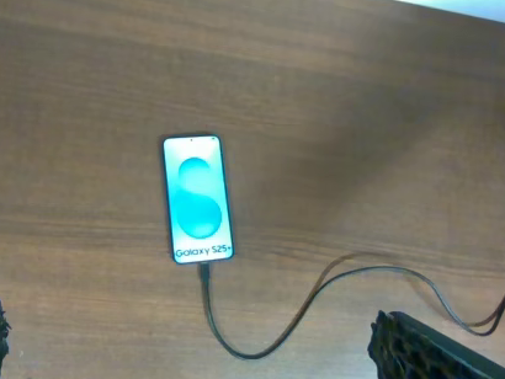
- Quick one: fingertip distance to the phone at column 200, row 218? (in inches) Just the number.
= 15.8
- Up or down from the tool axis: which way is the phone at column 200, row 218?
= down
